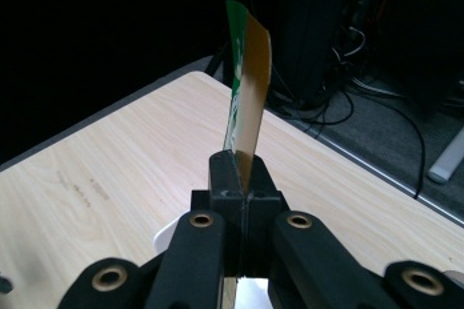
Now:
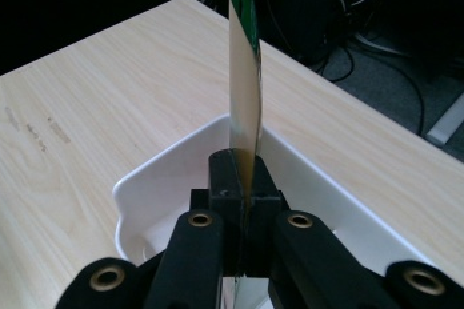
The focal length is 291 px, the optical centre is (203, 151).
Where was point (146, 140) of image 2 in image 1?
[169, 196]
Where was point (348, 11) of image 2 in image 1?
[343, 60]
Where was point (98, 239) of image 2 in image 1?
hidden
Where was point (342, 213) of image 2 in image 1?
hidden
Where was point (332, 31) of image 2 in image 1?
[330, 78]
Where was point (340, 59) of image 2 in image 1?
[340, 102]
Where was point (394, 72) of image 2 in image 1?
[392, 112]
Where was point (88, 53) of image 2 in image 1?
[120, 124]
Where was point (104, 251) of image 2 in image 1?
hidden
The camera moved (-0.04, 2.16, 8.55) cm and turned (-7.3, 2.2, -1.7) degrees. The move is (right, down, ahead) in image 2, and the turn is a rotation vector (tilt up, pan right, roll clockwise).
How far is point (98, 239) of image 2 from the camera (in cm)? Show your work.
Same point in image 1: hidden, so can't triangulate
Depth ≈ 27.1 cm
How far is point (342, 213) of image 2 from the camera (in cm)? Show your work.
Same point in image 1: hidden, so can't triangulate
Depth ≈ 20.4 cm
